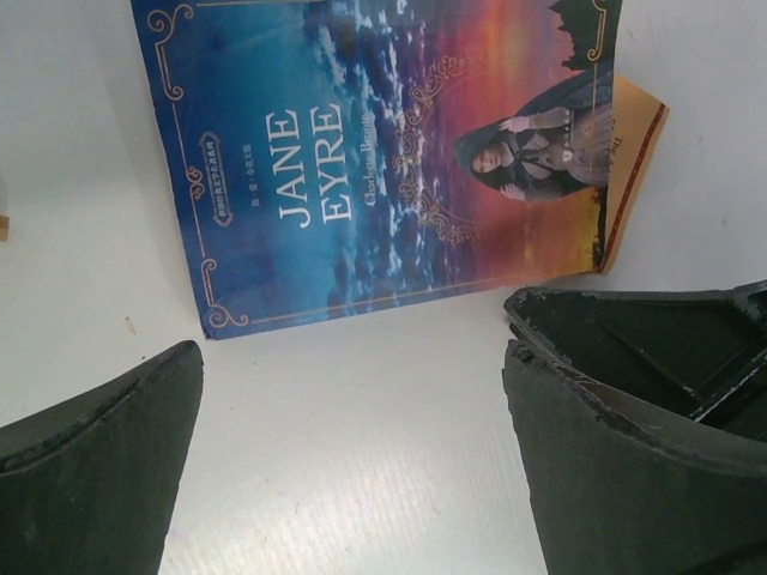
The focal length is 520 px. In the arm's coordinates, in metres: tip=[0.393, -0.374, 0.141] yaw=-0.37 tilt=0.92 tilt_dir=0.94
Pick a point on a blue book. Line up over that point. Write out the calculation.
Blue book: pixel (374, 156)
Going straight down, the gripper lands at: (288, 326)
Offset right in the picture ~ 0.036 m
Offset up in the picture ~ 0.077 m
Picture right, in the arm's axes = (cos(yaw), sin(yaw)) = (cos(-0.37), sin(-0.37)) = (0.932, -0.362)
Picture up, in the arm's axes = (-sin(yaw), cos(yaw)) = (0.362, 0.932)
Move = offset right * picture right + offset up * picture up = 0.036 * (0.932, -0.362) + 0.077 * (0.362, 0.932) = (0.061, 0.059) m
New position = tip + move = (0.393, -0.374) + (0.061, 0.059) = (0.454, -0.315) m
Distance to move = sqrt(0.061**2 + 0.059**2) = 0.085 m
Already lined up (within 0.02 m)? 0.085 >= 0.02, so no
